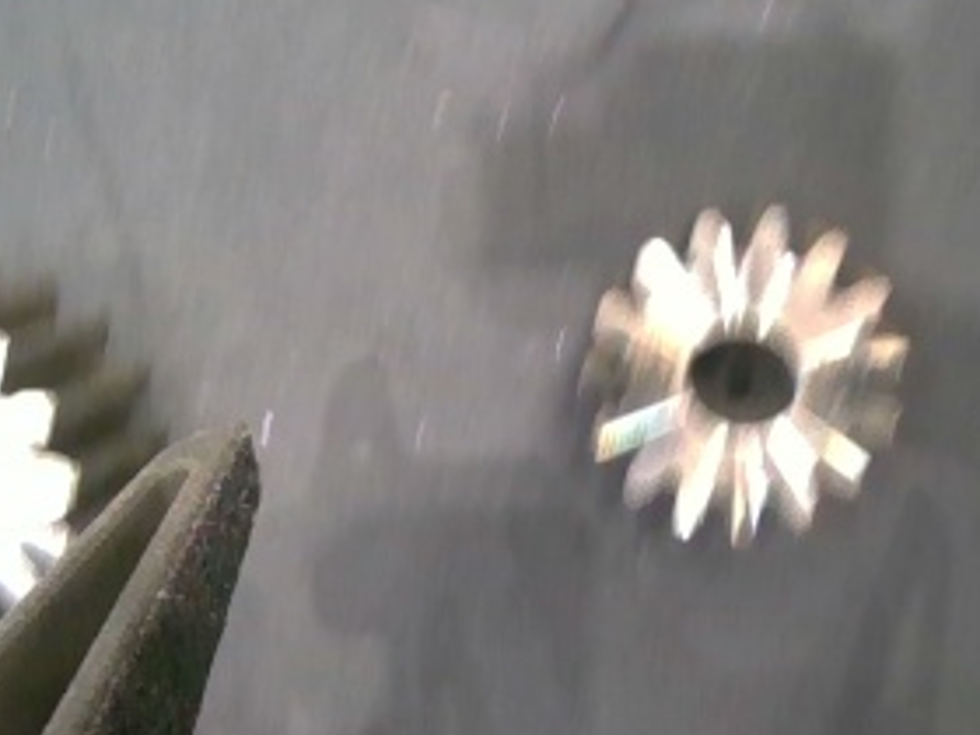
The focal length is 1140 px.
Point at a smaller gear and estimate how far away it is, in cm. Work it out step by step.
Pixel: (743, 369)
Endpoints: (586, 376), (897, 376)
Size in pixels = 897 − 586 = 311 px
Actual size ≈ 4.1 cm
Depth = focal length × actual size / size in pixels = 1140 × 4.1 / 311 = 15.0 cm
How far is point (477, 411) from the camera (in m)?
0.180
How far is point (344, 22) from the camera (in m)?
0.164
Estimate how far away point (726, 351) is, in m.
0.152
